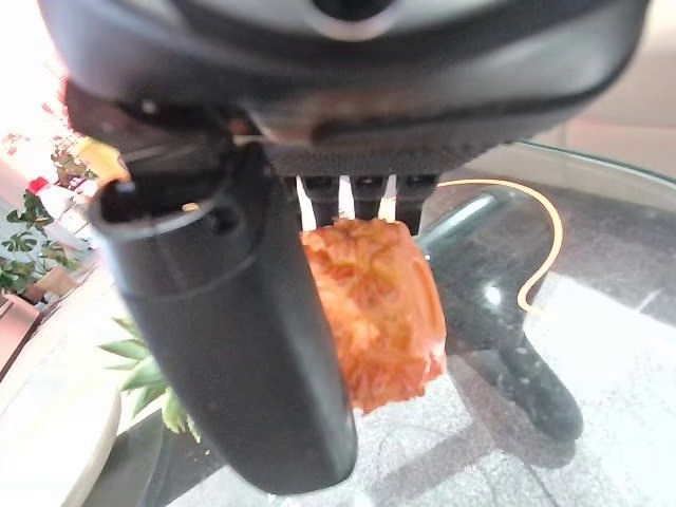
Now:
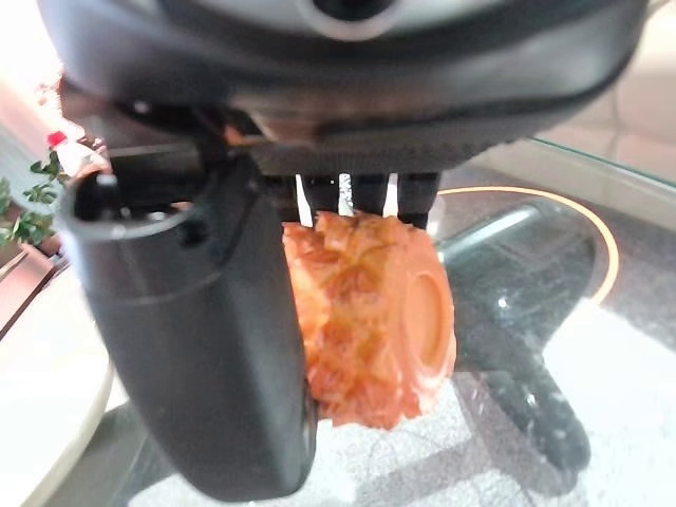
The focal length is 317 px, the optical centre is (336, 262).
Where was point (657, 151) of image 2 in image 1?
[607, 134]
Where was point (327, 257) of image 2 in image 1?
moved
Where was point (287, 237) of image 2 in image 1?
hidden
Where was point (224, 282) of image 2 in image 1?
moved
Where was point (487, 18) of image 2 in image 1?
on the gripper
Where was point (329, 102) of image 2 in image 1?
on the gripper
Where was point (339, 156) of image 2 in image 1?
on the gripper
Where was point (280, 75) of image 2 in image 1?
on the gripper
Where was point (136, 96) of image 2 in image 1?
on the gripper
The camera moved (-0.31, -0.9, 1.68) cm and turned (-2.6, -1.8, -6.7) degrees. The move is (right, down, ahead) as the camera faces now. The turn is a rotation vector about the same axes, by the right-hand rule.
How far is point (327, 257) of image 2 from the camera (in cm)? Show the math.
In image 1: it moved, so can't triangulate
Depth ~ 9.8 cm
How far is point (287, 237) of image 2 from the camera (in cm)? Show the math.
In image 1: hidden, so can't triangulate
Depth ~ 10.5 cm
